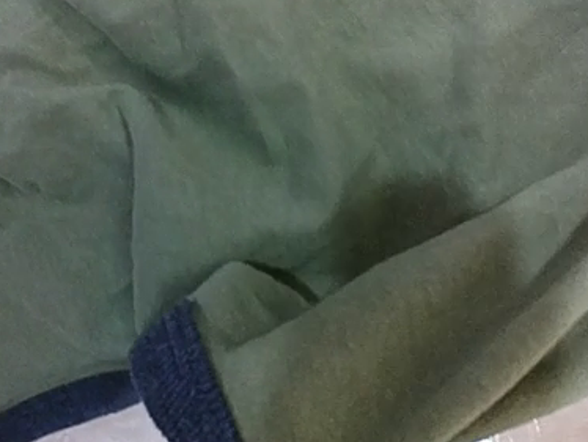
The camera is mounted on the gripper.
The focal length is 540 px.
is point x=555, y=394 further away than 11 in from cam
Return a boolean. False
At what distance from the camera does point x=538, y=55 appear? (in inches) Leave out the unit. 5.8
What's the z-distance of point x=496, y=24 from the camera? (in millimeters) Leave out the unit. 149
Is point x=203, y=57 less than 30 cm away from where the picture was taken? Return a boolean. True
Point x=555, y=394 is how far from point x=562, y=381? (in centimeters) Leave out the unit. 0.4
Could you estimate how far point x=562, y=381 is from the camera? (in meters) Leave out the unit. 0.137
